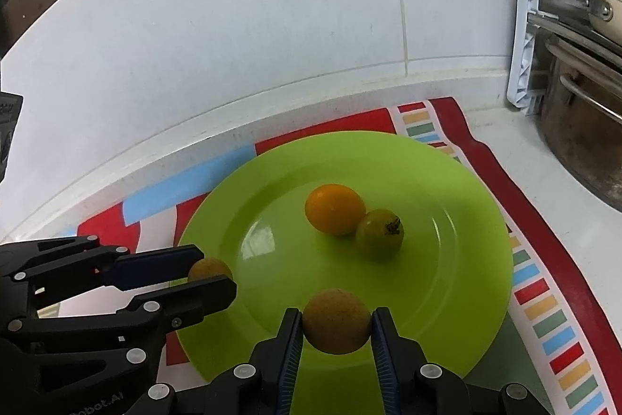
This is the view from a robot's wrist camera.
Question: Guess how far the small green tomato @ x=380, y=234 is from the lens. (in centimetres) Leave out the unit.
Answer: 16.1

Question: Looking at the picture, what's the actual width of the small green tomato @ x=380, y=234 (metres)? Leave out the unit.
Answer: 0.028

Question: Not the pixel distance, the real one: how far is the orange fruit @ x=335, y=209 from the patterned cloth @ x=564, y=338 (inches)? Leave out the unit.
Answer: 6.5

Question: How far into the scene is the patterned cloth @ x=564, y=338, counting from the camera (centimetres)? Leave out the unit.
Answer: 12.6

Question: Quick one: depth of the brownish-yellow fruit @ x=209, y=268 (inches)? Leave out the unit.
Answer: 5.6

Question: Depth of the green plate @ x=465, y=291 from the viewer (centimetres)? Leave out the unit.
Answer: 14.5

